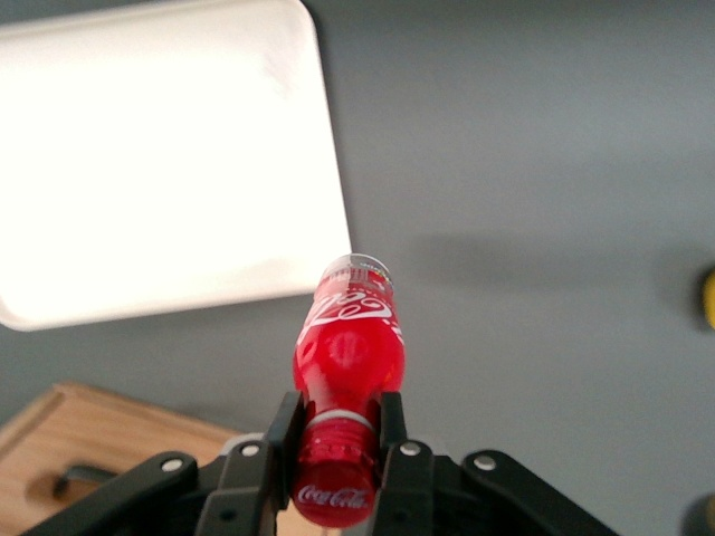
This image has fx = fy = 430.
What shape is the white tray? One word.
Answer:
Rectangular
The spot at pixel (39, 372) closer than the coke bottle at (348, 381)?
Answer:
No
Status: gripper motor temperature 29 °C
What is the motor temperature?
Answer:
29 °C
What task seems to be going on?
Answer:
Moving a bottle with a gripper
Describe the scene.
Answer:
A black gripper holds a red Coca-Cola bottle by its neck above a grey surface. A white tray with rounded corners is at the upper left, and a wooden object with a dark handle is at the lower left. Something yellow is partly visible at the right edge.
Estimate how far from the lens the tray at (168, 168) is. (in inches)
Answer:
16 inches
depth of the spot at pixel (394, 265)
(in inches)
Answer:
17 inches
